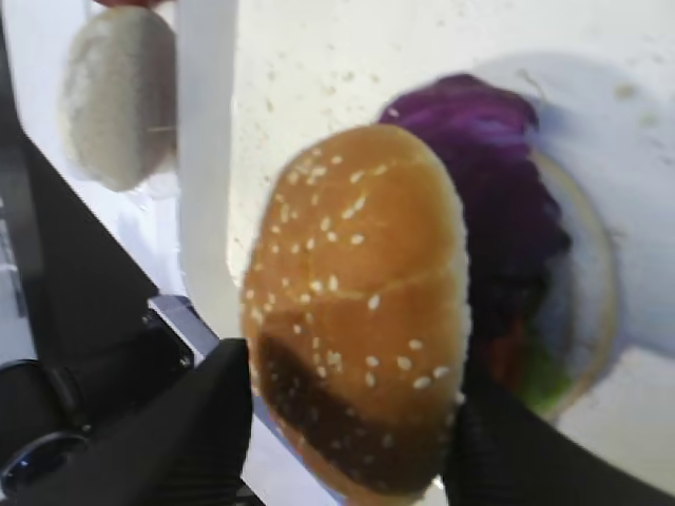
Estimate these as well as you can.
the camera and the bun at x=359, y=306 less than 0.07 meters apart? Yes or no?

No

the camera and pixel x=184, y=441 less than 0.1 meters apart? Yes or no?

Yes

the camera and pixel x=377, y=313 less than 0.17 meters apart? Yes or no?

Yes

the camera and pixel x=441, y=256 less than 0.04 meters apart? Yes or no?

No

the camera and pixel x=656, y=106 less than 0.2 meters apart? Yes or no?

Yes

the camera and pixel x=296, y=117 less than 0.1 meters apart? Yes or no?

No

